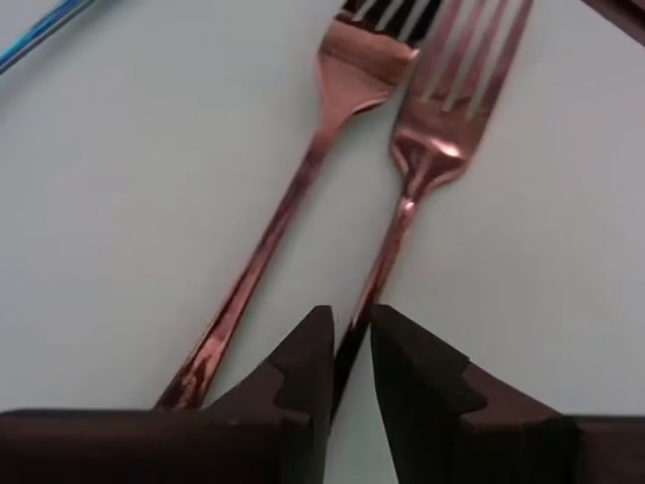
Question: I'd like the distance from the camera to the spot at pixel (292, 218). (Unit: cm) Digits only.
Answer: 12.7

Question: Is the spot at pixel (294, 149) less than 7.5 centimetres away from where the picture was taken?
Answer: no

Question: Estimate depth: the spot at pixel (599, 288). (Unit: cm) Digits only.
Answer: 12.3

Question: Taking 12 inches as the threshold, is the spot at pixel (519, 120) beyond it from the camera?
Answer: no

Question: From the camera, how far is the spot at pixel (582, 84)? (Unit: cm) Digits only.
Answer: 13.7

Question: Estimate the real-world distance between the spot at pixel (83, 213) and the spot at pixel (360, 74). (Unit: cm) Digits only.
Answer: 9.3

